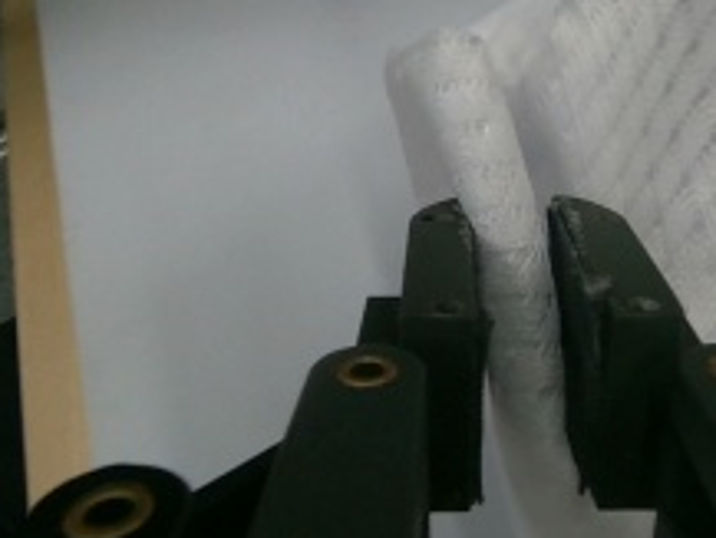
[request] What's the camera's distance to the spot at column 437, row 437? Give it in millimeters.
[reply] roughly 80 mm
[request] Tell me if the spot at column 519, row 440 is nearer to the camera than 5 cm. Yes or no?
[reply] no
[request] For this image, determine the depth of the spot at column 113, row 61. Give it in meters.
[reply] roughly 0.261 m
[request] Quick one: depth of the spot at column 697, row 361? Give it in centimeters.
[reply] roughly 7.0 cm
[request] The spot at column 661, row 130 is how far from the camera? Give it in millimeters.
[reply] roughly 139 mm
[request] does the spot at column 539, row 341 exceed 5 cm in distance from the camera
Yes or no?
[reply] yes
